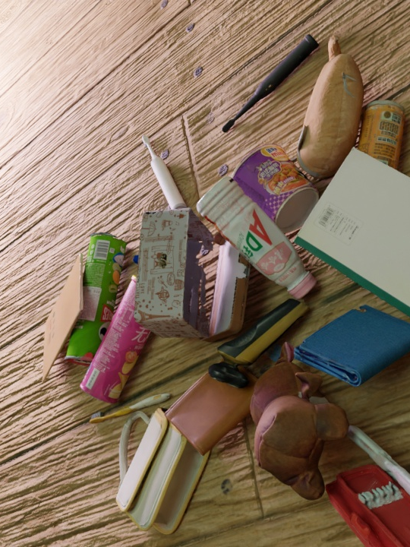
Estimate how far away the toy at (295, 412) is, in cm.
86.4
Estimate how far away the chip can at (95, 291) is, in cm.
125.6
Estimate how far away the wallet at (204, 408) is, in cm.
100.3
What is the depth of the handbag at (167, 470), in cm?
106.7
